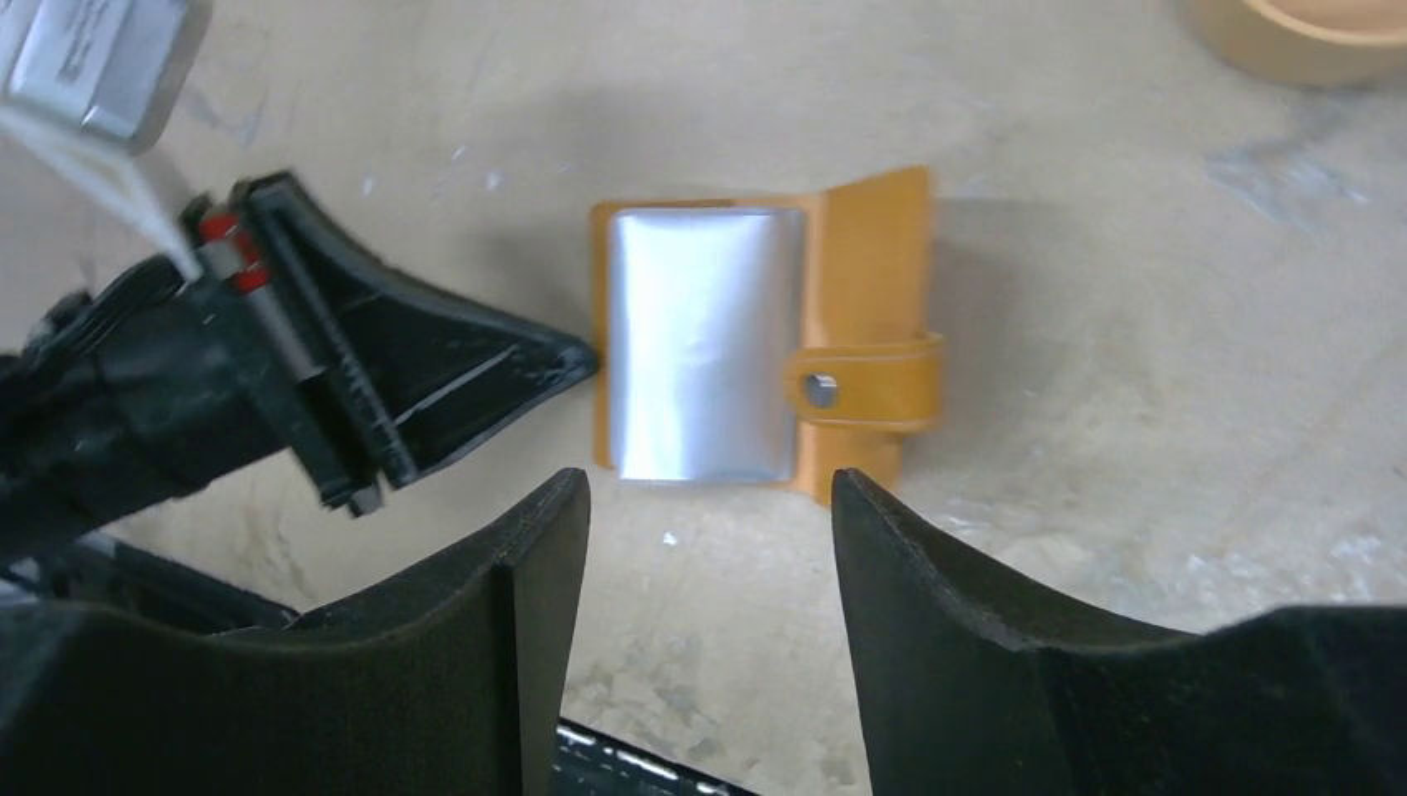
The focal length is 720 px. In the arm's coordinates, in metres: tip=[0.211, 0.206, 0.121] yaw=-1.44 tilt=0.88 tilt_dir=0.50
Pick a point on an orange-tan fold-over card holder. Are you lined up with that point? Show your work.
Orange-tan fold-over card holder: pixel (847, 372)
Spot straight below the gripper: (828, 430)
Error right in the picture ~ 0.015 m
Error up in the picture ~ 0.021 m
Picture right, in the arm's axes = (cos(yaw), sin(yaw)) = (cos(-1.44), sin(-1.44)) = (0.130, -0.991)
Picture up, in the arm's axes = (-sin(yaw), cos(yaw)) = (0.991, 0.130)
Move = error right * picture right + error up * picture up = 0.015 * (0.130, -0.991) + 0.021 * (0.991, 0.130) = (0.023, -0.012) m
Target = tip + move = (0.211, 0.206) + (0.023, -0.012) = (0.234, 0.194) m
Length of the move = sqrt(0.023**2 + (-0.012)**2) = 0.026 m
Lined up (within 0.02 m)? 0.026 >= 0.02, so no
